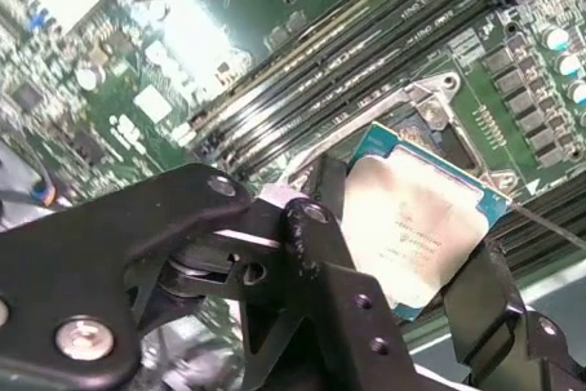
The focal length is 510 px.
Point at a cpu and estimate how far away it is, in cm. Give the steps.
Pixel: (413, 231)
Opposite edges: (348, 166), (462, 264)
Span in the image = √((462 - 348)² + (264 - 166)²) = 150 px
Actual span ≈ 4.4 cm
Depth = focal length · actual span / span in the image = 510 · 4.4 / 150 = 15.0 cm
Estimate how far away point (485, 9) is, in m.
0.203
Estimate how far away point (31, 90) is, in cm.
22.9
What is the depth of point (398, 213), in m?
0.141
